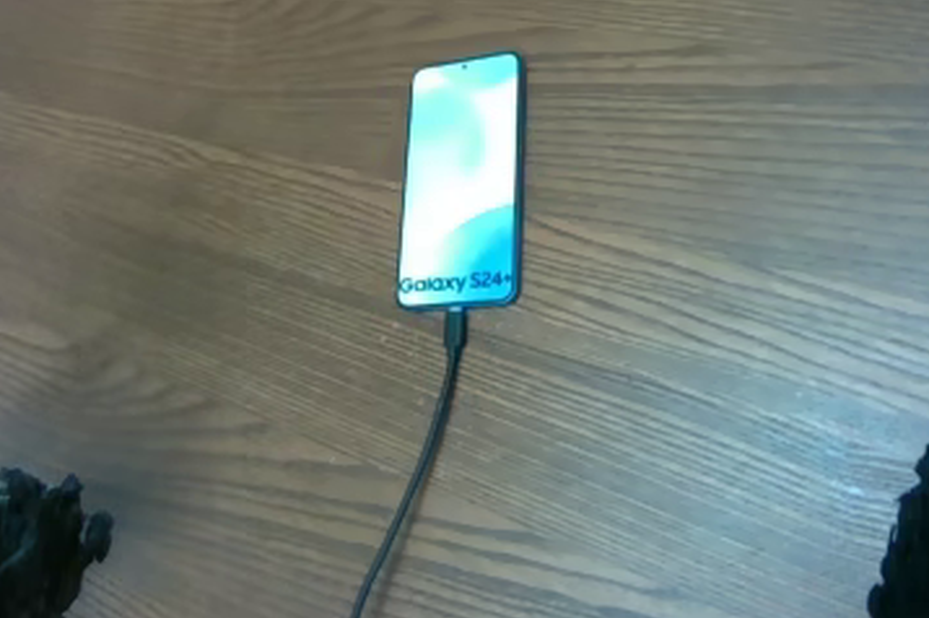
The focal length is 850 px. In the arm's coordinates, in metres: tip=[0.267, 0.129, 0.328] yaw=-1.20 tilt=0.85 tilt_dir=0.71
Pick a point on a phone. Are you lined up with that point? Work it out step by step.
Phone: at (463, 162)
Going straight down, the gripper lands at: (745, 527)
Error right in the image ≈ -0.144 m
Error up in the image ≈ 0.207 m
Image right, in the arm's axes = (cos(yaw), sin(yaw)) = (cos(-1.20), sin(-1.20)) = (0.362, -0.932)
Image up, in the arm's axes = (-sin(yaw), cos(yaw)) = (0.932, 0.362)
Move = error right × image right + error up × image up = -0.144 × (0.362, -0.932) + 0.207 × (0.932, 0.362) = (0.141, 0.209) m
Goal = tip + move = (0.267, 0.129) + (0.141, 0.209) = (0.408, 0.338) m
Distance to move = √(0.141² + 0.209²) = 0.252 m
Lined up (within 0.02 m)? 0.252 ≥ 0.02, so no
